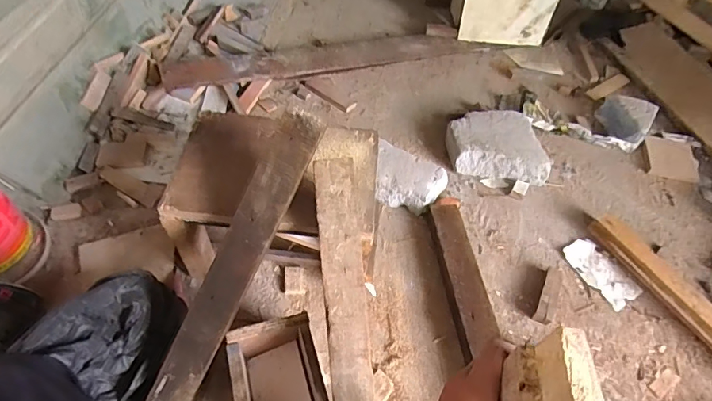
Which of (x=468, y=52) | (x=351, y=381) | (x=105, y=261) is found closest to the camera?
(x=351, y=381)

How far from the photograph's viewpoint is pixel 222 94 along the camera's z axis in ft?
3.645

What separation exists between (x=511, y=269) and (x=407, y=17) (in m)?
0.921

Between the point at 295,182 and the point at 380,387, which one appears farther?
the point at 380,387

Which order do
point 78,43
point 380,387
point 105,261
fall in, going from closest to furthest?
point 380,387 < point 105,261 < point 78,43

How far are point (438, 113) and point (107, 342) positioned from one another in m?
0.878

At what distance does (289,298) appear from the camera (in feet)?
2.659

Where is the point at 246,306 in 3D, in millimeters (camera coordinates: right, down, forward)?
(-196, 189, 791)

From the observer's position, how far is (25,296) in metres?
0.704

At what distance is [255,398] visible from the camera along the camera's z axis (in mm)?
683

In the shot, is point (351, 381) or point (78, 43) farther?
point (78, 43)

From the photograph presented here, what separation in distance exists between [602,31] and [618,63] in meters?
0.126

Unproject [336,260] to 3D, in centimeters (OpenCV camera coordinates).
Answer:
(-2.7, 8.3, 61.5)

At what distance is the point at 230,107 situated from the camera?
3.569 feet

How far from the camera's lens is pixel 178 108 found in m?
1.089

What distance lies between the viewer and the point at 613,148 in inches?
43.45

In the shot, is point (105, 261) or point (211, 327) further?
point (105, 261)

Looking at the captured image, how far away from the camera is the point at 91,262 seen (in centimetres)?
81.6

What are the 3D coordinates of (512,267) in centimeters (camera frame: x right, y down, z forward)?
(31.2, 13.4, 88.2)

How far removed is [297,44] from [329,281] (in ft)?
2.883

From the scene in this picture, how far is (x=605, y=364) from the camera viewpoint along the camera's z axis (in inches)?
30.59

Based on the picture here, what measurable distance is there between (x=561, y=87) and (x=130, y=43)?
1.153 metres

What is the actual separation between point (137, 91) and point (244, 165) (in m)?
0.546
